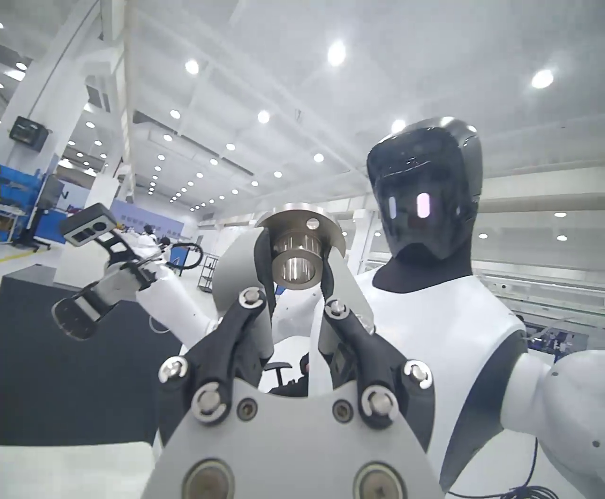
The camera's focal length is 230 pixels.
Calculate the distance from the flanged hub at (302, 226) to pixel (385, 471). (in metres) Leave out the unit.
0.11
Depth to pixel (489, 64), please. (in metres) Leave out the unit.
2.93
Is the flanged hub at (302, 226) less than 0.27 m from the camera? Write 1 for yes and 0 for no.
1
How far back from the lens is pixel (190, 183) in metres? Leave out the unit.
7.64
